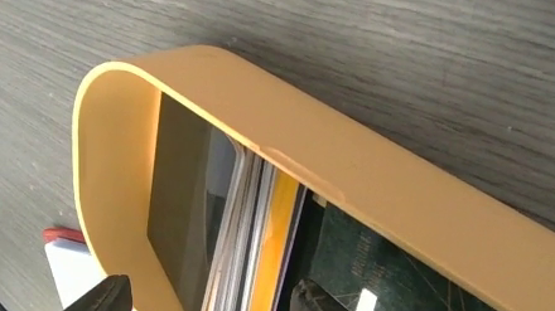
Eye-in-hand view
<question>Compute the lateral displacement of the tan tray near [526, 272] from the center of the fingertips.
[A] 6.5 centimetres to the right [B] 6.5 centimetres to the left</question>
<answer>A</answer>
